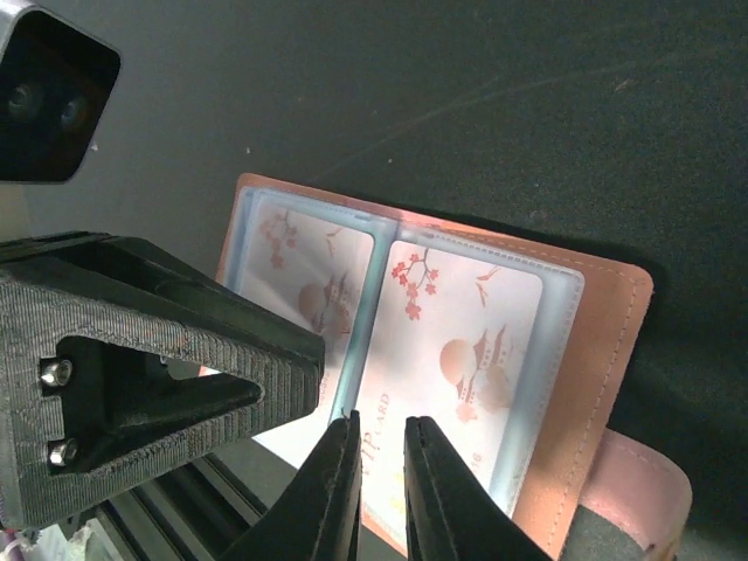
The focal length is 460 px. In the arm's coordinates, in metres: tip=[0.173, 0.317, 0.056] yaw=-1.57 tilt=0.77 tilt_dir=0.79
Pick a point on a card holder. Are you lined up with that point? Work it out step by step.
Card holder: at (596, 351)
Going straight down, the gripper lands at: (461, 407)
Offset right in the image ≈ 0.034 m
Offset up in the image ≈ 0.016 m
Image right, in the arm's axes = (cos(yaw), sin(yaw)) = (cos(-1.57), sin(-1.57)) = (0.001, -1.000)
Image up, in the arm's axes = (-sin(yaw), cos(yaw)) = (1.000, 0.001)
Move = offset right × image right + offset up × image up = 0.034 × (0.001, -1.000) + 0.016 × (1.000, 0.001) = (0.016, -0.034) m
Goal = tip + move = (0.173, 0.317) + (0.016, -0.034) = (0.189, 0.283) m
Distance to move = √(0.016² + (-0.034)²) = 0.038 m
Lined up (within 0.02 m)? 0.038 ≥ 0.02, so no
